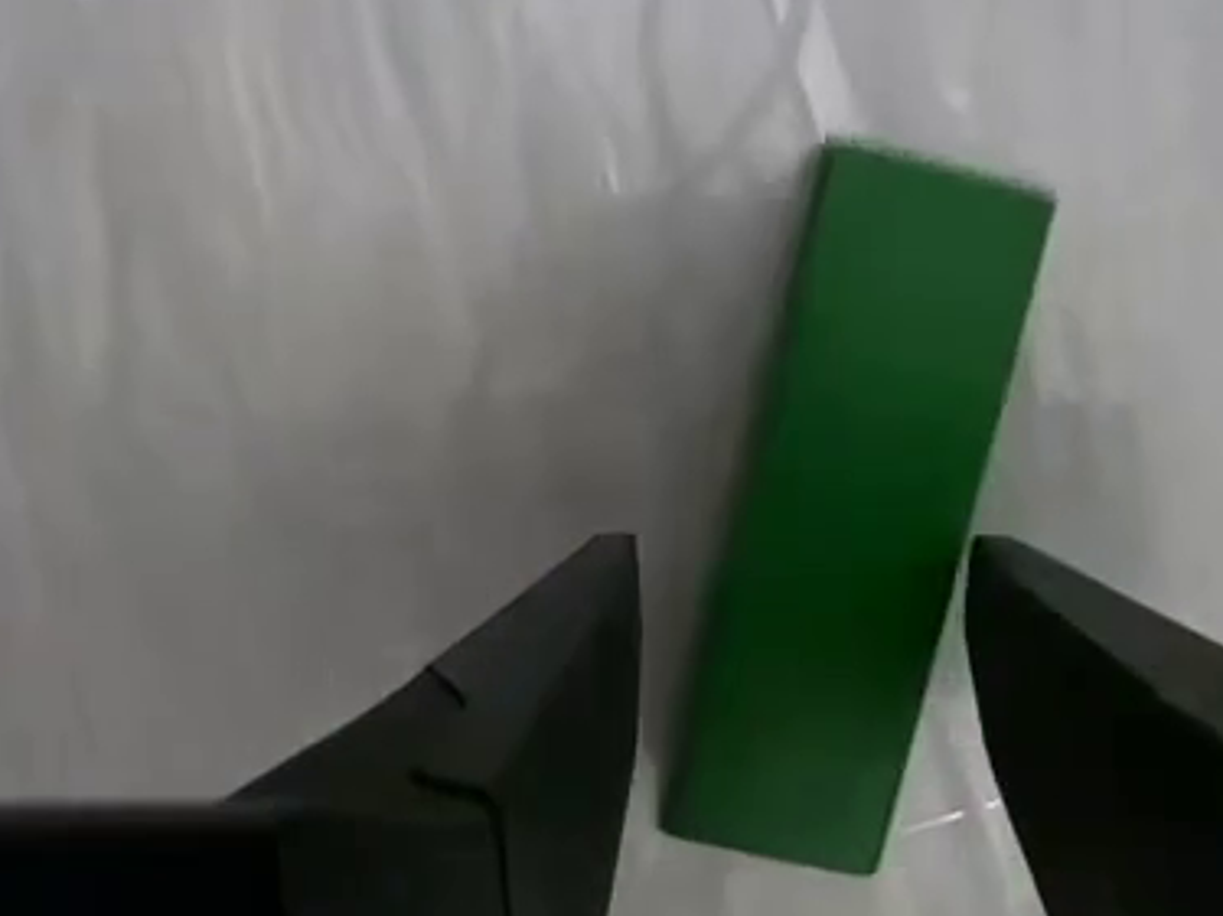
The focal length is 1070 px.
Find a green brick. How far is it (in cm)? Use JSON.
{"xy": [924, 236], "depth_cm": 11.2}
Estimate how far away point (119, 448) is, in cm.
12.5
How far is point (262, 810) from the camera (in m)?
0.036
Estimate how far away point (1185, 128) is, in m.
0.126
